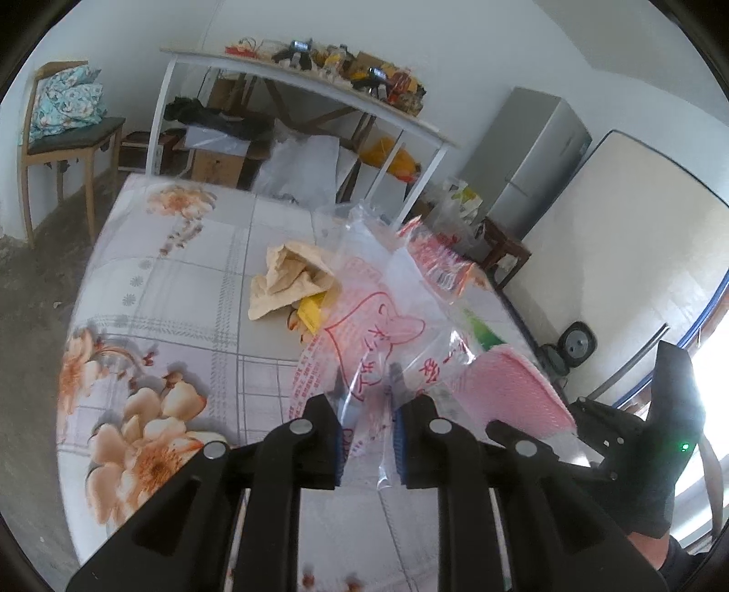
how far away is pixel <266, 312> from the camera in this shot
=> 0.25 m
Estimate how far from the lens pixel <192, 275> is.
=> 0.24 m
Is pixel <382, 199> more in the foreground than pixel <434, 472>? True or false?
=> false
